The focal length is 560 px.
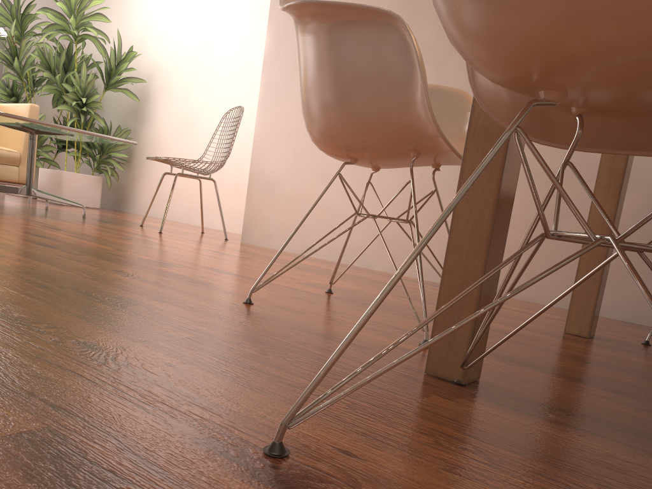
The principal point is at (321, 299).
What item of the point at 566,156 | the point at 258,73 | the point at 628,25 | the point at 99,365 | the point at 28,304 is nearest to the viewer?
the point at 628,25

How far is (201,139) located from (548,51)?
4.81 meters

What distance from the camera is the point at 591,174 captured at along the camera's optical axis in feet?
7.92

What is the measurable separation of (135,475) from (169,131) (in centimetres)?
519

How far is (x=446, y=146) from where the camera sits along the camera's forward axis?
1243 mm

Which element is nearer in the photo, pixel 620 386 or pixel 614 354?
pixel 620 386

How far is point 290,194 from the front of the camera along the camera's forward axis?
344 cm

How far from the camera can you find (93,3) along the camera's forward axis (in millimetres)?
4811

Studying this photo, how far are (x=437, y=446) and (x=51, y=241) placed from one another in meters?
1.98

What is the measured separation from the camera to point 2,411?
60 cm

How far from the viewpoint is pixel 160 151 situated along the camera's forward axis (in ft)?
17.5

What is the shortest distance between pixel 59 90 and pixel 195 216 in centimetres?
194

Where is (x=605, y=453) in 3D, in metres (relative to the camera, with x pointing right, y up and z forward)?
(0.37, -0.20, 0.74)

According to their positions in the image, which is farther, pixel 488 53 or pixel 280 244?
pixel 280 244

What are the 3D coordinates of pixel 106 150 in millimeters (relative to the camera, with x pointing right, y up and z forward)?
(-2069, 1428, 5405)

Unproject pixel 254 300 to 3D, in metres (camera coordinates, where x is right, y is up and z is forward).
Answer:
(-0.18, 0.00, 1.53)

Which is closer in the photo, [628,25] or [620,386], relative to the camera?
[628,25]

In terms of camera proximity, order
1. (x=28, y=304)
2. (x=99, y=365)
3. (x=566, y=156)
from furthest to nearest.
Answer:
1. (x=28, y=304)
2. (x=99, y=365)
3. (x=566, y=156)

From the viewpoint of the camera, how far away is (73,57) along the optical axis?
5338mm

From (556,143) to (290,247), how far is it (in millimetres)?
2636

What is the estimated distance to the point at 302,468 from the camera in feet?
1.86

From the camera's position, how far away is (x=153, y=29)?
5.34m

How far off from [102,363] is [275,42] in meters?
3.15
